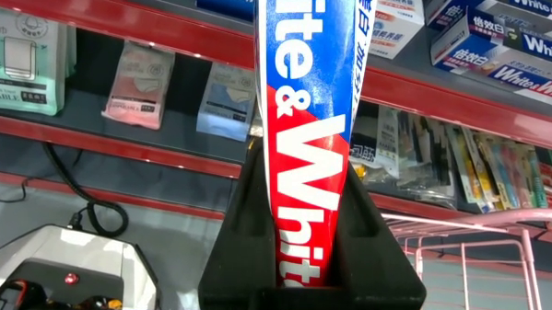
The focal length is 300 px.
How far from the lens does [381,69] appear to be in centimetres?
32.5

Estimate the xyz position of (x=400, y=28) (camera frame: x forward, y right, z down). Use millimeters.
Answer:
(294, 121, -124)

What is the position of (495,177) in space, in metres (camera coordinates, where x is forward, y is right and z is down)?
(0.836, 0.605, 0.064)

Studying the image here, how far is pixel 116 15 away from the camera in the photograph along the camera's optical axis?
27.9 cm

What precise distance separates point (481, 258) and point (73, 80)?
1.53 meters

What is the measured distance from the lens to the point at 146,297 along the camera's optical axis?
0.79 m

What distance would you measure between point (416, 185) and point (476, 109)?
427mm

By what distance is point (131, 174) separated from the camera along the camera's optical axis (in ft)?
3.32

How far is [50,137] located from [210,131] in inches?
13.85

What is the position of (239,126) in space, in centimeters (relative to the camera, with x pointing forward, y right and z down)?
(68.1, -8.4, -6.4)

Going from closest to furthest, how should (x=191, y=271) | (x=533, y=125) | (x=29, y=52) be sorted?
(x=533, y=125), (x=29, y=52), (x=191, y=271)

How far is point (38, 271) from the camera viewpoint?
2.481 ft

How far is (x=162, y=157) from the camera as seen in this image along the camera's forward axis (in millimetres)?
679

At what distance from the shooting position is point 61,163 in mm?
954

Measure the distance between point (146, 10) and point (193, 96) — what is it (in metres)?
0.46

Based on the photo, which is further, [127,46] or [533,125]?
[127,46]

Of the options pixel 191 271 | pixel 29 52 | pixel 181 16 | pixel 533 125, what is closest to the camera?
pixel 181 16

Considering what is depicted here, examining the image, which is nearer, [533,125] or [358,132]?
[533,125]

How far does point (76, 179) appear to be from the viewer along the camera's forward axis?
3.194ft

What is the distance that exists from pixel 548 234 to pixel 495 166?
10.42 inches

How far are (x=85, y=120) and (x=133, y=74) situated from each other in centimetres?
14.6

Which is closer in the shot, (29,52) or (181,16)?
(181,16)

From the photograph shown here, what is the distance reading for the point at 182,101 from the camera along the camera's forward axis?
712 mm
